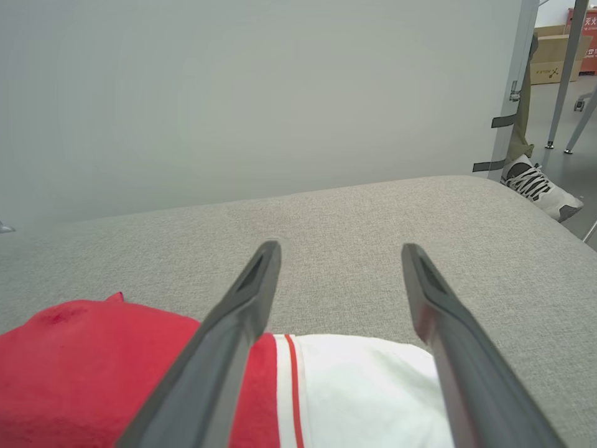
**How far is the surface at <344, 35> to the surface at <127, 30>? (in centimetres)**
About 36.5 centimetres

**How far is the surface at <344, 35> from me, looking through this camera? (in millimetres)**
About 500 millimetres

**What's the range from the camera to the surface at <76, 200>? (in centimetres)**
About 74.1 centimetres

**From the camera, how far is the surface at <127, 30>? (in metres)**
About 0.529 metres

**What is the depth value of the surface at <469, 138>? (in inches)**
About 22.7 inches

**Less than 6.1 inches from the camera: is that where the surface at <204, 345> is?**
Yes

